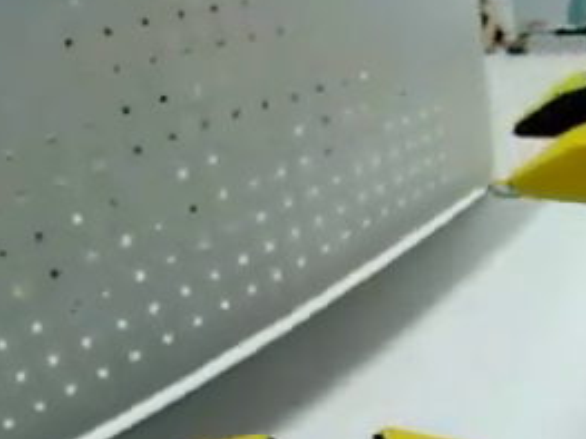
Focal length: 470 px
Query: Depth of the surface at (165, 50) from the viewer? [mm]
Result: 283 mm.
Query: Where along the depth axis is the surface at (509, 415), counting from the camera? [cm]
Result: 24.6 cm.
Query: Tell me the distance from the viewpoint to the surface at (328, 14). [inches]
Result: 14.0 in.
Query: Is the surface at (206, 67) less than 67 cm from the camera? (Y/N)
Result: Y.
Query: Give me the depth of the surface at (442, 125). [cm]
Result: 47.5 cm.
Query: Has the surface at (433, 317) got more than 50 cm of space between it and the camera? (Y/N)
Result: N.
